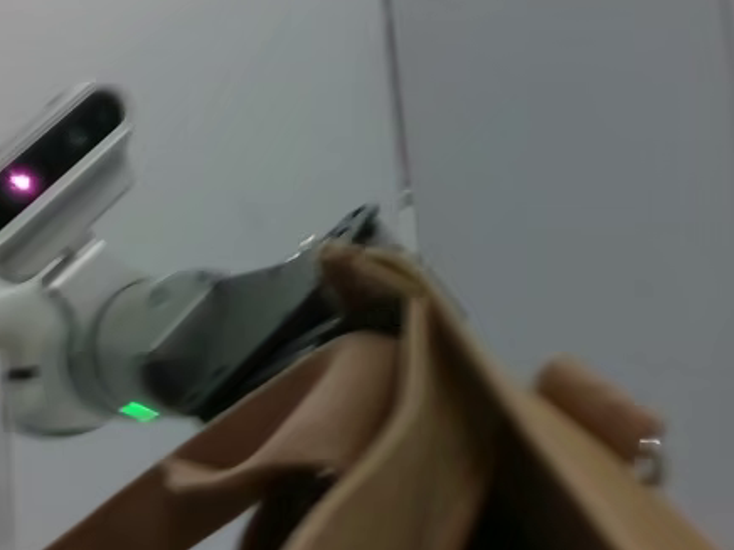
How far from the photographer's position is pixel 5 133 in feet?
2.86

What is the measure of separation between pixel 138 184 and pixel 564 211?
38.0cm

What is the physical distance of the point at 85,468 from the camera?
88.3 centimetres

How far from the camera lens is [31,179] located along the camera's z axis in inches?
13.74

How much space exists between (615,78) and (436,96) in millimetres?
223

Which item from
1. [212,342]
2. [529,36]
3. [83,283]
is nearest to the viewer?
[212,342]

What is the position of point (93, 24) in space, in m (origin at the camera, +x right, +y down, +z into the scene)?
(-0.247, -0.227, 0.916)

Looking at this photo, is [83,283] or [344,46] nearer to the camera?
[83,283]

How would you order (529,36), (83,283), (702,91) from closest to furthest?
(83,283)
(702,91)
(529,36)

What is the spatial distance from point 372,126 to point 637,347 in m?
0.38

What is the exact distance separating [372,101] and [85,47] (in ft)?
0.95

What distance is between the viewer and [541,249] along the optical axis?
34.08 inches

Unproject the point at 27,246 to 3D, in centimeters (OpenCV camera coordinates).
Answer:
(-12.0, -1.0, 35.6)

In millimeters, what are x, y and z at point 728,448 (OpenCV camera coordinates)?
(249, 120, 723)

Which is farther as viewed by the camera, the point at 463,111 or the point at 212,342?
the point at 463,111

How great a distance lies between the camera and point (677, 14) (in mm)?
733

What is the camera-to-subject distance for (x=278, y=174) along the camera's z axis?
989 millimetres

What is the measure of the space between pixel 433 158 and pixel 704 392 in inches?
14.11

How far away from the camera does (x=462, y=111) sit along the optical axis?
942 millimetres

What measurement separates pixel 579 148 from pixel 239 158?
1.073 feet

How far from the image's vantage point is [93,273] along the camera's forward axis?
371mm

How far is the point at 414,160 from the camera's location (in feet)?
3.30

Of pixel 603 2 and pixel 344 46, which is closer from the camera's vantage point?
pixel 603 2
